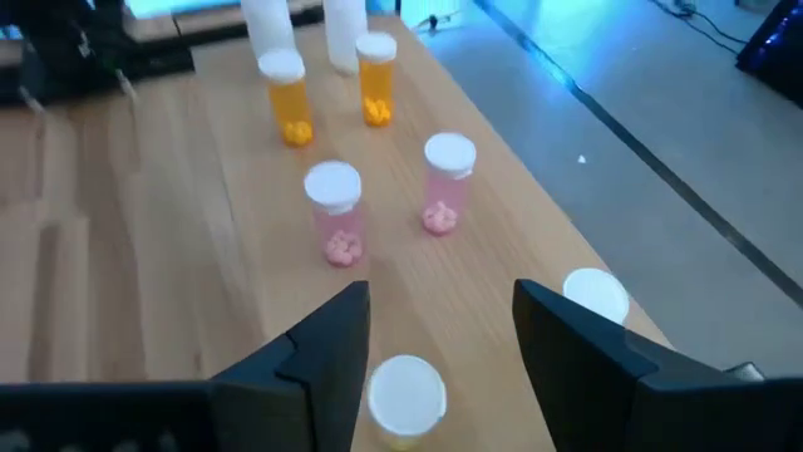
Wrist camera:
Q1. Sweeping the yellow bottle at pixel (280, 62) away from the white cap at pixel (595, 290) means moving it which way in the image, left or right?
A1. left

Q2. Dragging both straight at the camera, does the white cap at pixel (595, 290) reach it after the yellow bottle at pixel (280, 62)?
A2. no

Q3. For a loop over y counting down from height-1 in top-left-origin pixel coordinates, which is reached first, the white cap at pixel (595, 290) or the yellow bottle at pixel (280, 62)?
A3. the white cap

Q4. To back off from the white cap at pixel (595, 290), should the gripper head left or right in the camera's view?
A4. left

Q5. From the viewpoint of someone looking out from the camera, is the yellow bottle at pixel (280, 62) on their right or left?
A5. left

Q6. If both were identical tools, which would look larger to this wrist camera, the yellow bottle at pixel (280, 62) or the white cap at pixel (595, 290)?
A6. the white cap

